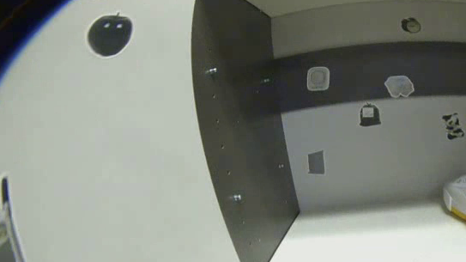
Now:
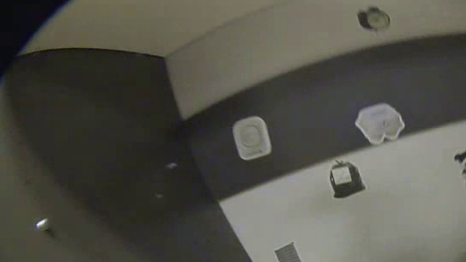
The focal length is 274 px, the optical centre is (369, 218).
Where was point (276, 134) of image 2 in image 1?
[333, 79]
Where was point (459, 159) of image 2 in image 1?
[445, 119]
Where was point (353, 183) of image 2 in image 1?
[374, 118]
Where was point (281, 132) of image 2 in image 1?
[336, 79]
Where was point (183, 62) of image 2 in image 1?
[281, 24]
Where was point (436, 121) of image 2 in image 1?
[436, 92]
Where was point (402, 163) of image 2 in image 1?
[408, 113]
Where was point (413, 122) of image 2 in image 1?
[420, 89]
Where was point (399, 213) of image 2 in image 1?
[398, 145]
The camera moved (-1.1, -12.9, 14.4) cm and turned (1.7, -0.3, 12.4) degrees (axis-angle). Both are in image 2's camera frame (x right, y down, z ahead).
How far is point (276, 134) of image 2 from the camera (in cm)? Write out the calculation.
Match in image 1: (333, 79)
Lens distortion: too large to triangulate
Depth by eye ≈ 26.1 cm
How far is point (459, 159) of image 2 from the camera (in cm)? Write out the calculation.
Match in image 1: (445, 119)
Lens distortion: too large to triangulate
Depth by eye ≈ 28.5 cm
